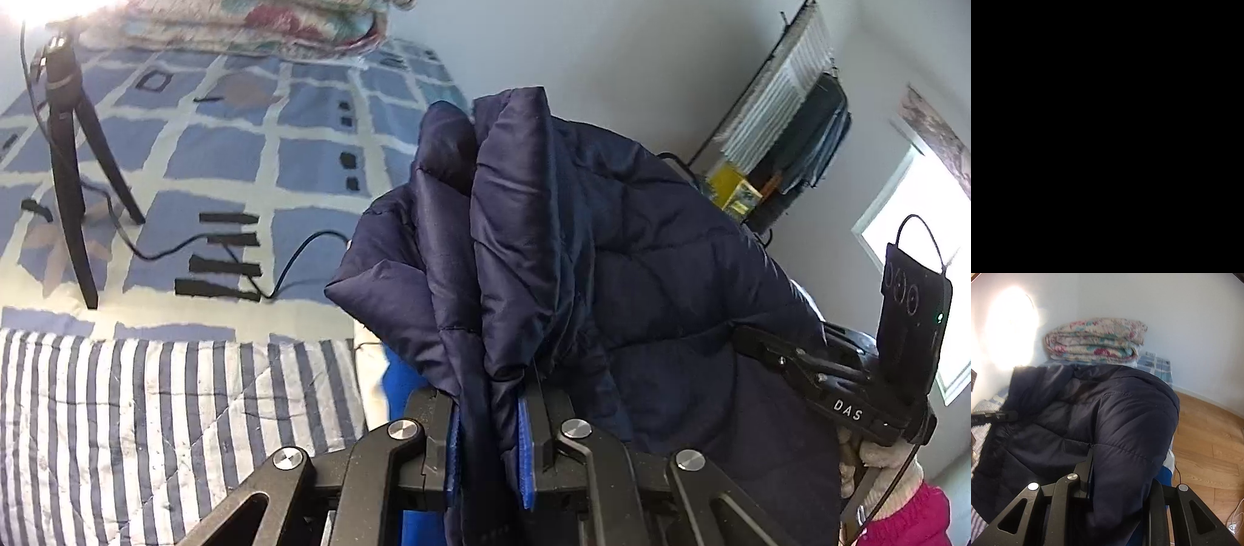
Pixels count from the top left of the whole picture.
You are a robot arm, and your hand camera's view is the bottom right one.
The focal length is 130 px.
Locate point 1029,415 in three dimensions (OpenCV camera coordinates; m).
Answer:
(-0.128, 0.009, 0.186)

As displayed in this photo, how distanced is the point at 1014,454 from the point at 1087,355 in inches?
33.77

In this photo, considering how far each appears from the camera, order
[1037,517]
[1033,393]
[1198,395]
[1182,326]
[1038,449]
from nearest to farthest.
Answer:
[1037,517] → [1038,449] → [1033,393] → [1182,326] → [1198,395]

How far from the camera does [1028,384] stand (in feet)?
0.643

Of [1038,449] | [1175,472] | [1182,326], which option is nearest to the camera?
[1038,449]

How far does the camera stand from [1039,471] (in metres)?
0.124

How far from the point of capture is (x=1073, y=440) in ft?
0.489

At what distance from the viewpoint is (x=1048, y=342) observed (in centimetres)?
85.2

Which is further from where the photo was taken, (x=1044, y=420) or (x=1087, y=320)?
(x=1087, y=320)

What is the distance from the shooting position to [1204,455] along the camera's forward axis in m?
0.655

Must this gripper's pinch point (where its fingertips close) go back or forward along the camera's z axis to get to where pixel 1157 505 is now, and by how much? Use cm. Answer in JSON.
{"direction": "back", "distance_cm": 8.1}

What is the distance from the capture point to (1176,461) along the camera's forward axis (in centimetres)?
63.9

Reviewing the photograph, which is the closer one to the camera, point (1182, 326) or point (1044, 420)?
point (1044, 420)

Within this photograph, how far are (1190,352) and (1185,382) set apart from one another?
1.059 feet

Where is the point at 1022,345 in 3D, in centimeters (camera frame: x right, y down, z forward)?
(-63.4, -49.8, 74.7)

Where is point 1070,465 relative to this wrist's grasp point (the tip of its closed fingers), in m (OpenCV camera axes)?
(-0.038, 0.017, 0.000)

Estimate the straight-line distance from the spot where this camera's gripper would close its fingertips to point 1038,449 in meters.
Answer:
0.085

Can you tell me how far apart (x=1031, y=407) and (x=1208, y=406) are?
145.9cm

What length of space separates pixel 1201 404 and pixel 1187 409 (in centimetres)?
24.7

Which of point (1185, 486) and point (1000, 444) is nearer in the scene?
point (1185, 486)

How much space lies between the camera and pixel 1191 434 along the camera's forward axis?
0.790 meters

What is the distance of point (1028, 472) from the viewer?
123 mm

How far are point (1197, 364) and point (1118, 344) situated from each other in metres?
0.815

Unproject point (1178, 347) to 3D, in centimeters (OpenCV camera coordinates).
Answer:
(63.6, -56.9, 95.8)

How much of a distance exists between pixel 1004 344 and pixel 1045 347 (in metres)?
0.424

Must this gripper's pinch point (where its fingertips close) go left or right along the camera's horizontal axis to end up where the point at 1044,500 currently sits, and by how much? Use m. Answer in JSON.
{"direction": "left", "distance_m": 0.033}

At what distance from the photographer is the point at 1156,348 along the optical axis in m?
1.052
